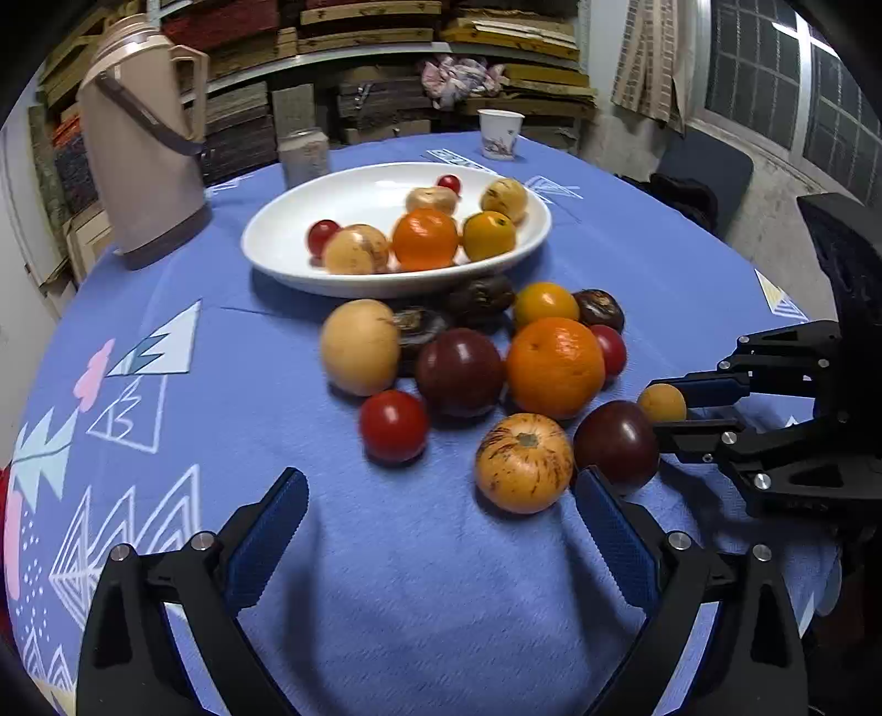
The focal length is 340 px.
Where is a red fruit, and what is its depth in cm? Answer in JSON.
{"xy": [393, 421], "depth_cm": 13.2}
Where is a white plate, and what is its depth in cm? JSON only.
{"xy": [365, 195], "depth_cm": 32.3}
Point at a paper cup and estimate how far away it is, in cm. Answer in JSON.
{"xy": [500, 125], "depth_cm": 41.9}
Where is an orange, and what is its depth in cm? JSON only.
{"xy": [555, 371], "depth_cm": 13.4}
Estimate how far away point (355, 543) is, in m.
0.121
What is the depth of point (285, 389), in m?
0.172
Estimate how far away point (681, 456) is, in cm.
12.2
